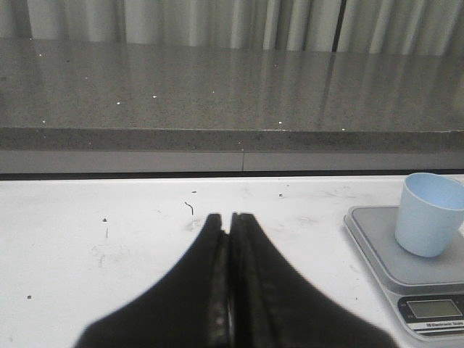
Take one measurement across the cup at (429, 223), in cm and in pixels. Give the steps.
True span ≈ 10.1 cm
Edge pixels: (423, 256), (438, 176)
Apparent span = sqrt((438 - 423)^2 + (256 - 176)^2) = 81 px
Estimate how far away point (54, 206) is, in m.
0.536
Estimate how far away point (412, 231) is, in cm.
42.5
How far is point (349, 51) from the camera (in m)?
1.109
